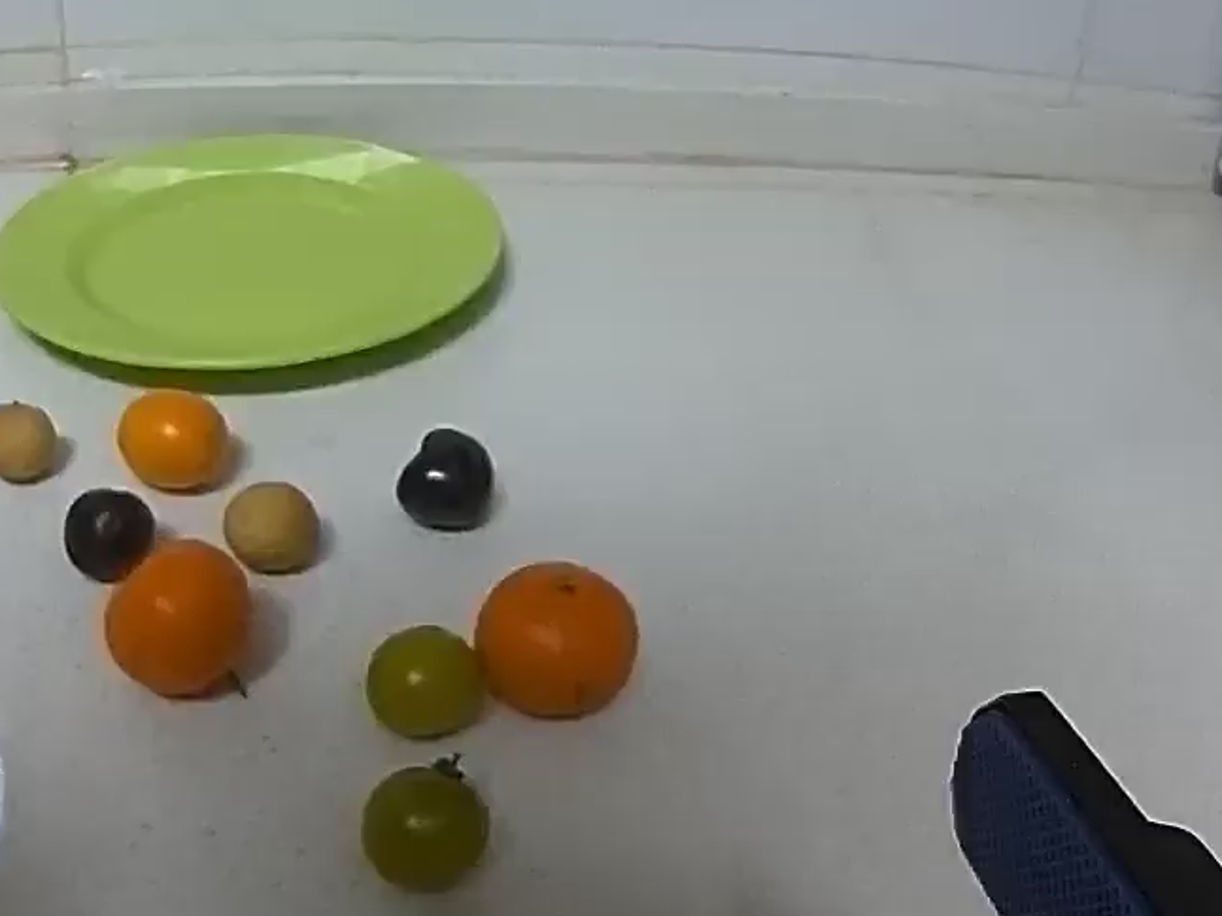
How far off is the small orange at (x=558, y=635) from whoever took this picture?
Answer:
around 275 mm
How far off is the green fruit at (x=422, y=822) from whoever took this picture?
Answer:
around 234 mm
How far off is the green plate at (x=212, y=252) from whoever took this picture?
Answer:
around 496 mm
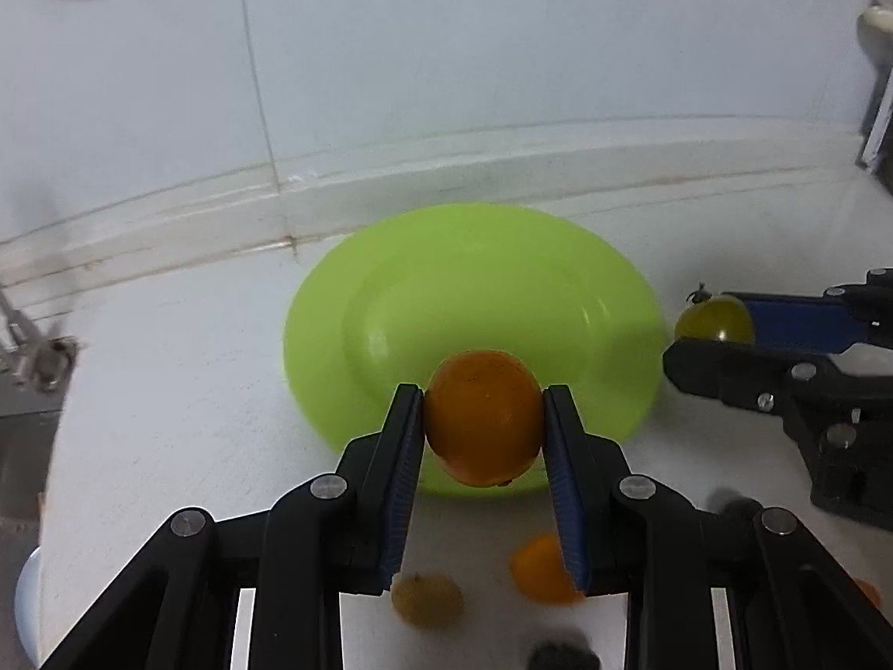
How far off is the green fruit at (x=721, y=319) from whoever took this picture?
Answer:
around 136 mm
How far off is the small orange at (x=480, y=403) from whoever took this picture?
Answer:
around 100 mm
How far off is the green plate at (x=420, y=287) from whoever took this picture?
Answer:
around 299 mm
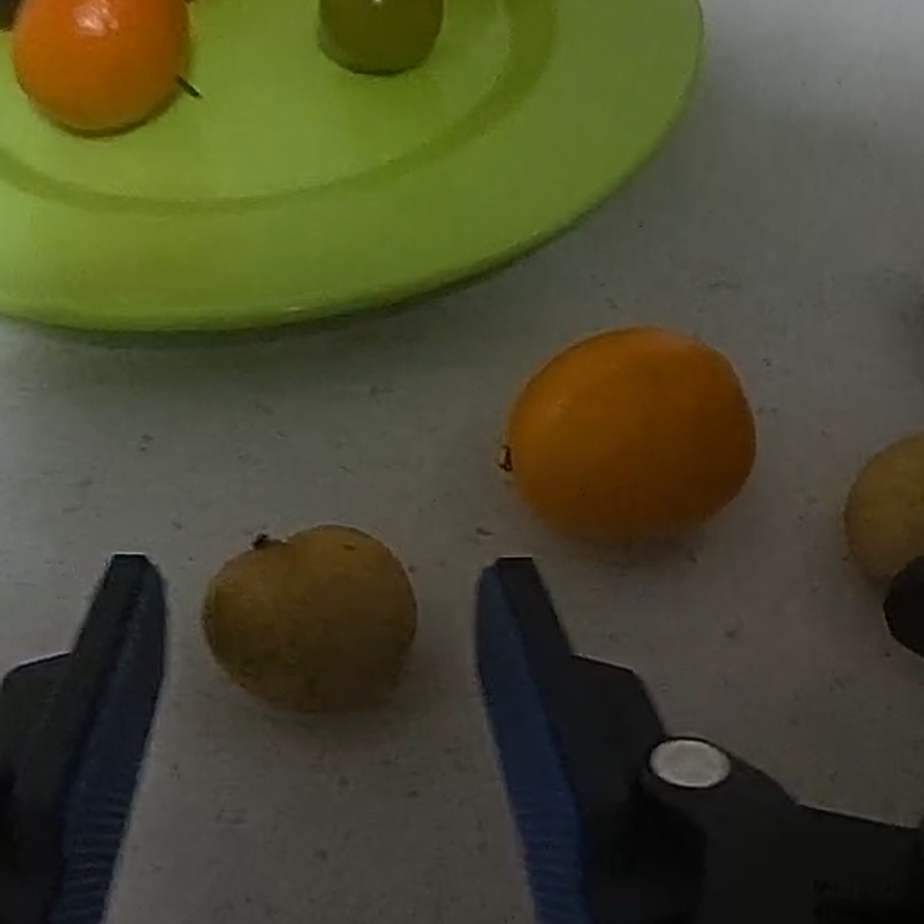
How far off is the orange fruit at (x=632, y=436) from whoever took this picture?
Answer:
around 126 mm
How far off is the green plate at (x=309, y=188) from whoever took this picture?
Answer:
around 188 mm
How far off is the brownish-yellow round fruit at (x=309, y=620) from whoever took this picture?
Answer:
around 117 mm
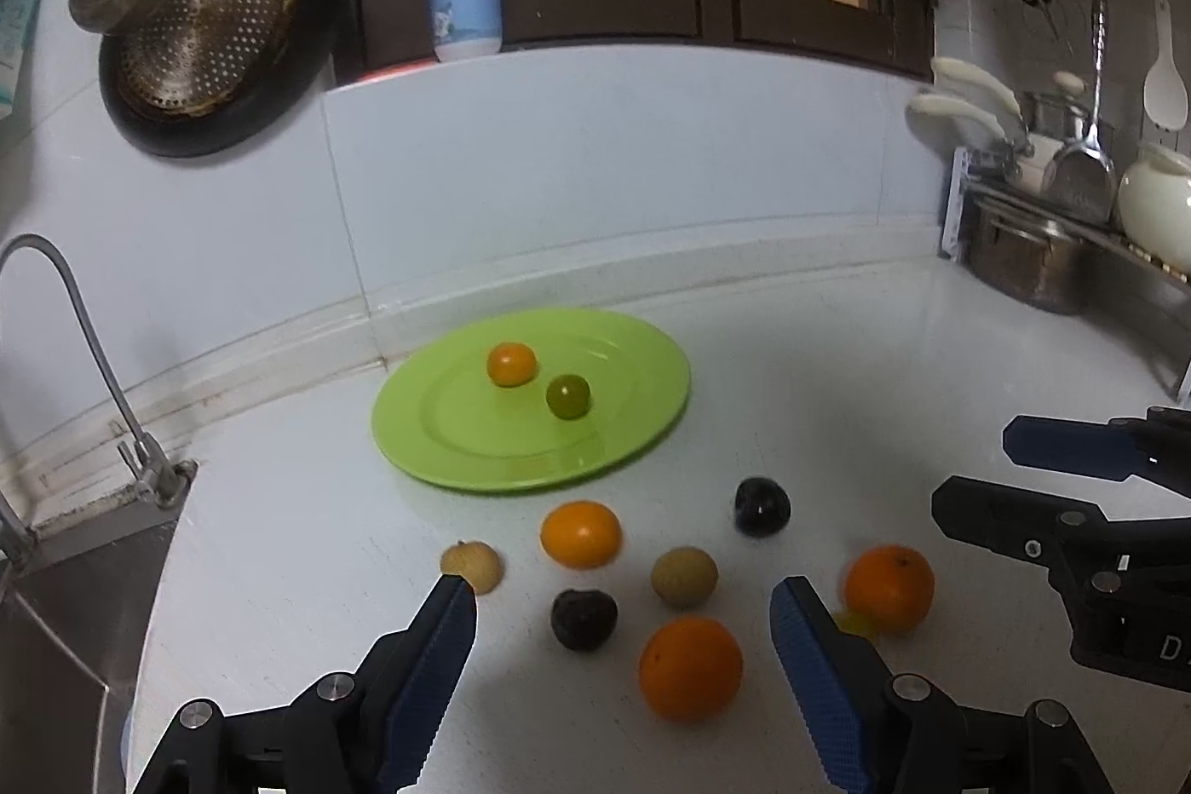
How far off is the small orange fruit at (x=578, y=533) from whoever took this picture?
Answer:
around 230 mm
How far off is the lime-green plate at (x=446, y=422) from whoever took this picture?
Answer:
around 335 mm
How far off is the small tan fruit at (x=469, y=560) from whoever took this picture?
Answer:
around 223 mm
